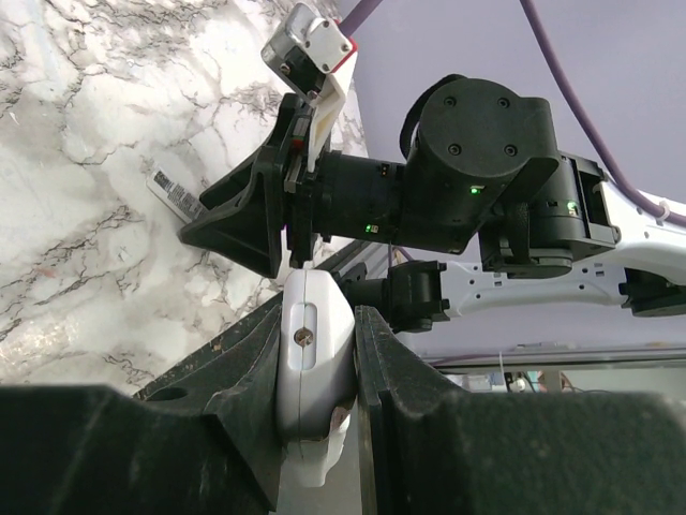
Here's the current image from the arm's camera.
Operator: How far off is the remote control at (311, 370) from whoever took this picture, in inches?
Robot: 4.2
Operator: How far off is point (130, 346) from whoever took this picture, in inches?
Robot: 10.6
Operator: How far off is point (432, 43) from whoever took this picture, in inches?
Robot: 28.7
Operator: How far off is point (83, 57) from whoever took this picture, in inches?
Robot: 10.3
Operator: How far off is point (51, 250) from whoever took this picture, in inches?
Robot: 9.1
